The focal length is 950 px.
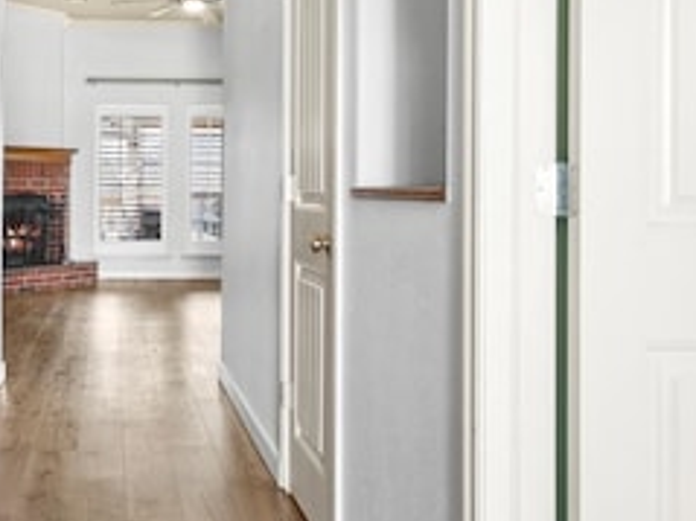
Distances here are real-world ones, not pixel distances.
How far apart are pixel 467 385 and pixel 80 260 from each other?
909cm

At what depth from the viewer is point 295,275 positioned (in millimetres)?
3513

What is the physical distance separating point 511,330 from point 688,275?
33cm

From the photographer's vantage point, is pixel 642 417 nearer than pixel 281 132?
Yes

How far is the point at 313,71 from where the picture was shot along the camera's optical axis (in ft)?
10.5

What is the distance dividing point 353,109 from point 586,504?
130 cm

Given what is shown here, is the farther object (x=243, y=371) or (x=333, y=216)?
(x=243, y=371)

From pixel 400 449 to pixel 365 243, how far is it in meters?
0.55

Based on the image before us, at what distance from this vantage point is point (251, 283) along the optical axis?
4313 mm

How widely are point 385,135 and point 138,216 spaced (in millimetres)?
8448

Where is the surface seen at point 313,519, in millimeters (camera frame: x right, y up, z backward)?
(-130, -816, -3165)

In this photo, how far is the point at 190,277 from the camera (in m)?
10.9

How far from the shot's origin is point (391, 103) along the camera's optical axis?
107 inches

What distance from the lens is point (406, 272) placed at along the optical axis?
87.1 inches

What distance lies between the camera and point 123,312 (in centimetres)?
799

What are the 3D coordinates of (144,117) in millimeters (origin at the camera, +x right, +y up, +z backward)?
(-2339, 1636, -10637)

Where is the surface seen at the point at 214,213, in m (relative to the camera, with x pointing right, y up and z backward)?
(-1.57, 0.54, -10.98)

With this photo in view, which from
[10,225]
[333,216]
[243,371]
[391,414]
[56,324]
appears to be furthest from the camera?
[10,225]

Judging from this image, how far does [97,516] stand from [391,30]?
1.84 m

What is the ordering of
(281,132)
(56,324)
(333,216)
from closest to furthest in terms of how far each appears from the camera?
(333,216)
(281,132)
(56,324)

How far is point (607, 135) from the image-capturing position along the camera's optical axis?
1.77 metres

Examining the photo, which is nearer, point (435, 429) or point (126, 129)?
point (435, 429)

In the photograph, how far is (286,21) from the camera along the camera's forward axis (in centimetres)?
351
